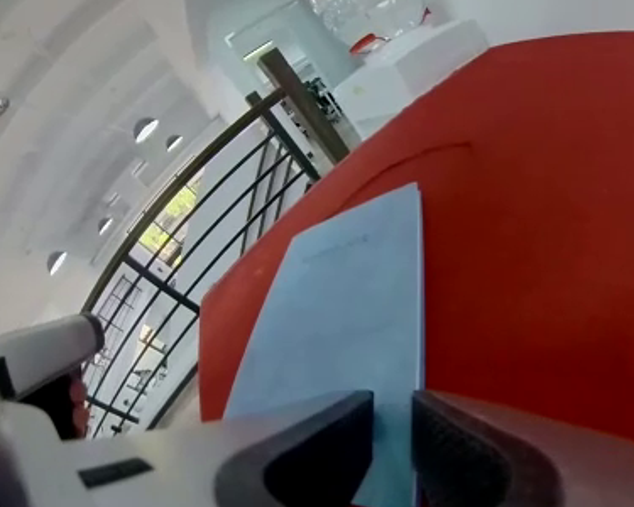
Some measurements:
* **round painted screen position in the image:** not visible
* **the notebook seen at column 333, row 328 to the point at column 185, row 271 dist:** 8.5 feet
* **depth reading for the point at column 572, row 352:** 0.2 feet
* **the point at column 239, row 85 camera range:** 12.0 feet
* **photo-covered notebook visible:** no
